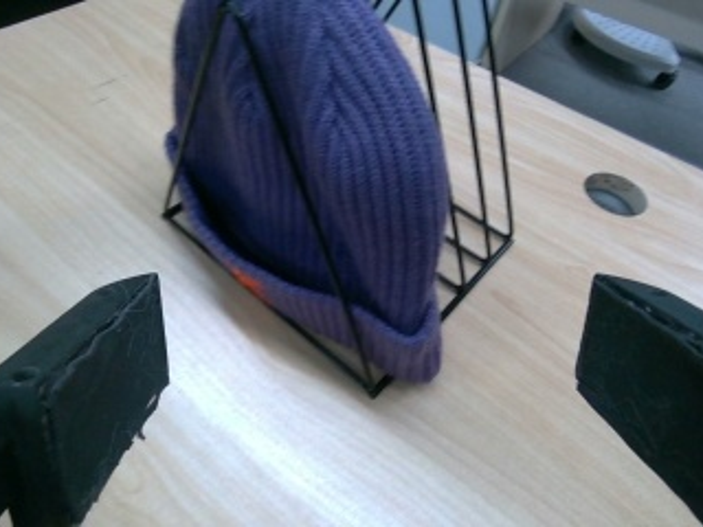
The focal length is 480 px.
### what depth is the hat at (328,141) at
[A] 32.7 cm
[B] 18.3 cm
[B]

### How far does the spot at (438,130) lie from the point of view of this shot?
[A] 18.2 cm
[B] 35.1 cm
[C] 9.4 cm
[A]

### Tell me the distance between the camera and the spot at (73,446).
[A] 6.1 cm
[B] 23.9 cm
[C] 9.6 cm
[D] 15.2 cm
[A]

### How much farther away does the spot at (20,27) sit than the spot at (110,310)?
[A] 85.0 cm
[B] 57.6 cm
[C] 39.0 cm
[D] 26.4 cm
[C]

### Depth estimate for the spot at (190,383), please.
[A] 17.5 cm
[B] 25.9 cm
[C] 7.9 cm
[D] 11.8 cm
[B]

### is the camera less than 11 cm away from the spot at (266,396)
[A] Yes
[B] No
[B]

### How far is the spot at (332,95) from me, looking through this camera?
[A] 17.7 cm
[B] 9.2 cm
[A]

